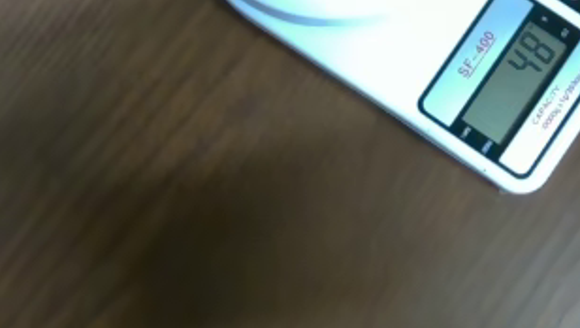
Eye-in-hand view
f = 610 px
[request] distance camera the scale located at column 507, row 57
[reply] 248 millimetres
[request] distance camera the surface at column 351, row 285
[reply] 265 millimetres
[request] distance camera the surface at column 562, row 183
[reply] 250 millimetres
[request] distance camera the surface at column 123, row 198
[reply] 300 millimetres
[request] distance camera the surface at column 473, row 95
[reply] 249 millimetres
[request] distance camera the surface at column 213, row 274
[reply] 282 millimetres
